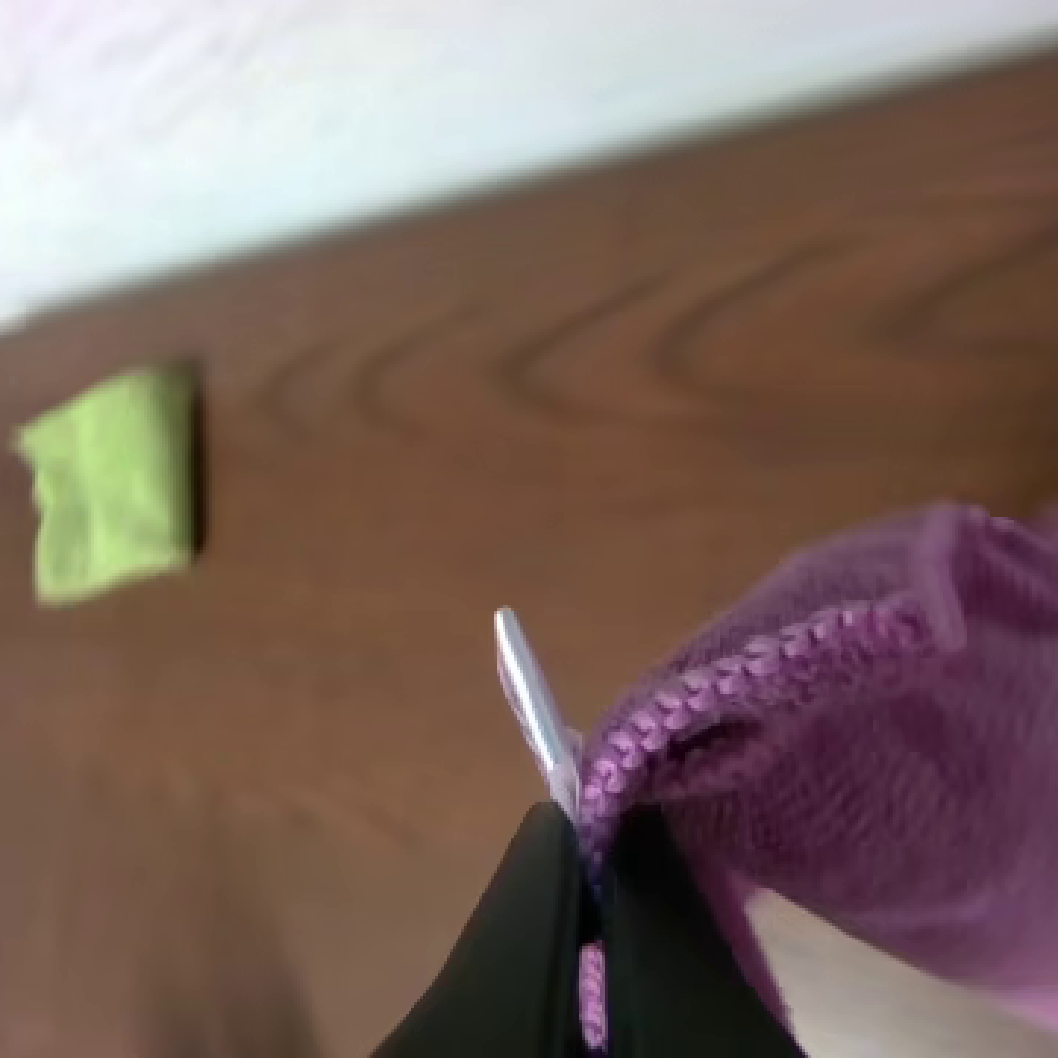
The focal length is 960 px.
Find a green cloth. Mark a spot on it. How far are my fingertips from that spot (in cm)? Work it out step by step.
Where the fingertips would meet: at (580, 875), depth ≈ 9.5 cm
Green cloth: at (104, 451), depth ≈ 62.7 cm
Forward = object depth - fingertip depth = 62.7 - 9.5 = 53.2 cm
Right of the fingertips ≈ -31.5 cm
Down from the fingertips ≈ -8.3 cm
Total distance = sqrt(forward^2 + right^2 + down^2) = sqrt(53.2^2 + (-31.5)^2 + (-8.3)^2) = 62.4 cm
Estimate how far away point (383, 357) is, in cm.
55.2
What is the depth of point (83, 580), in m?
0.636
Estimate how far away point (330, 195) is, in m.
0.584
